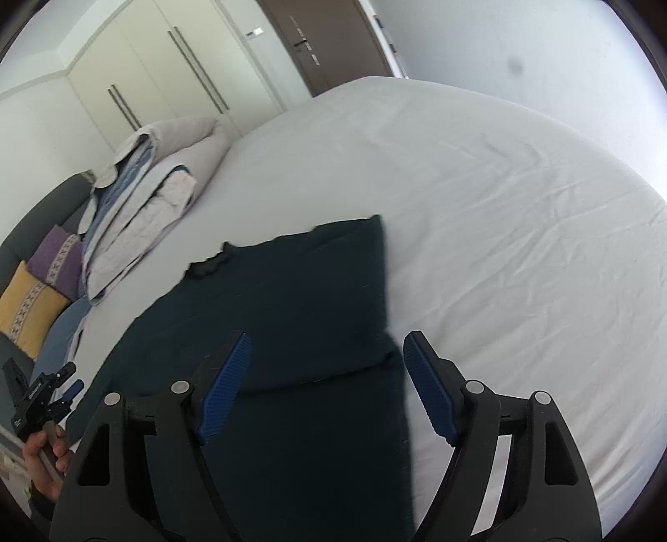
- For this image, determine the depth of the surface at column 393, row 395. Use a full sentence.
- The camera sees the surface at column 393, row 395 at a depth of 166 mm.
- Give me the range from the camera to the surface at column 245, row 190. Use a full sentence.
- The camera sees the surface at column 245, row 190 at a depth of 592 mm.
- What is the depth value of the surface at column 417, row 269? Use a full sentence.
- The distance between the lens and the surface at column 417, row 269 is 231 mm.
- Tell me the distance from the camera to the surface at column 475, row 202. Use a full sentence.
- In this image, the depth of the surface at column 475, row 202 is roughly 241 mm.
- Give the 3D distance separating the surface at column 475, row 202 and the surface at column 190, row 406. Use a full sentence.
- The distance from the surface at column 475, row 202 to the surface at column 190, row 406 is 293 mm.
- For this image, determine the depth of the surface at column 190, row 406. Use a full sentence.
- From the lens, the surface at column 190, row 406 is about 66 mm away.
